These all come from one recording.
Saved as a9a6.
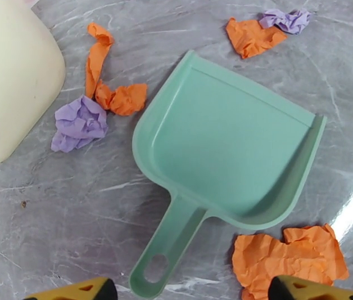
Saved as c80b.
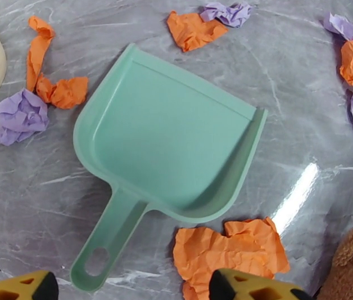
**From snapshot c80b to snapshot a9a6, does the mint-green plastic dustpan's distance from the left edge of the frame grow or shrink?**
Grow

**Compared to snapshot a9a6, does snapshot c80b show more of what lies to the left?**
No

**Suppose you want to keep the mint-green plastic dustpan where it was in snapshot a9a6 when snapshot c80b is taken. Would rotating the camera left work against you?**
No

